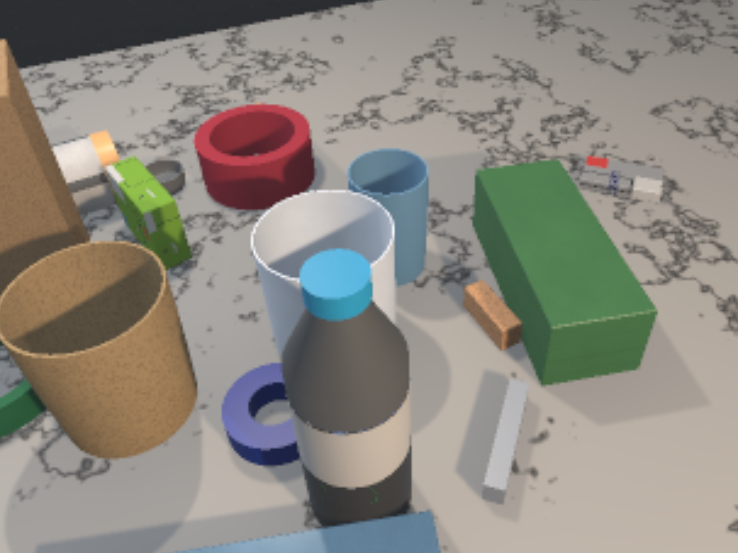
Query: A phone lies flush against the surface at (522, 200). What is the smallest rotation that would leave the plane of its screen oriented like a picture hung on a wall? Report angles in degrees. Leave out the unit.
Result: 90
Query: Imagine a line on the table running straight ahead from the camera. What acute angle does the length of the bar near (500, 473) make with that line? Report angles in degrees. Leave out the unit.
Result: 23
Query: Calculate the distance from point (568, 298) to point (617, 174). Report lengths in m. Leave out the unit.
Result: 0.224
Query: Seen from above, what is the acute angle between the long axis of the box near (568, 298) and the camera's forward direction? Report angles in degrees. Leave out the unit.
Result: 6
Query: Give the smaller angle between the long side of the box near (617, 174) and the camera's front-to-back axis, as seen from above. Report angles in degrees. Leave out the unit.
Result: 65
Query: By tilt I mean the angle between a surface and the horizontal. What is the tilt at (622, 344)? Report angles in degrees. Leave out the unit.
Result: 90
